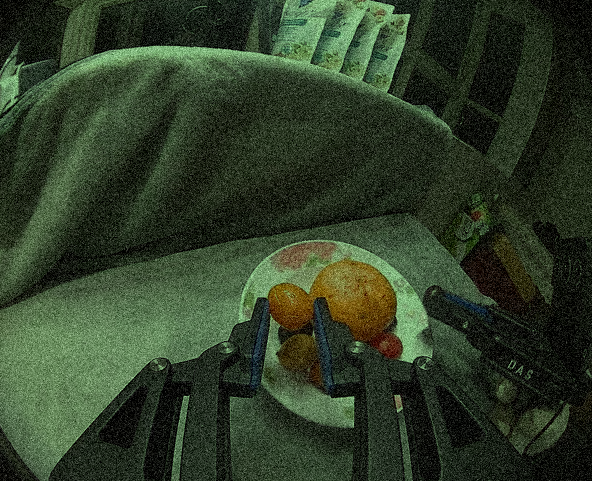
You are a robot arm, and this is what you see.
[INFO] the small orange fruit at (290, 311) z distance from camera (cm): 12
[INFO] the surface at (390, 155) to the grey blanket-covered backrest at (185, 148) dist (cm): 25
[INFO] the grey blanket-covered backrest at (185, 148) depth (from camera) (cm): 15
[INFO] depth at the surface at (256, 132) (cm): 17
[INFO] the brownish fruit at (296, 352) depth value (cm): 14
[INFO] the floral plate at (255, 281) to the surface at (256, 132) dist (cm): 13
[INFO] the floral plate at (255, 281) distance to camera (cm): 18
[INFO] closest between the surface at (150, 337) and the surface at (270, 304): surface at (270, 304)
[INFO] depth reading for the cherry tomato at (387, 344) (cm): 16
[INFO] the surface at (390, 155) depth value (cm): 27
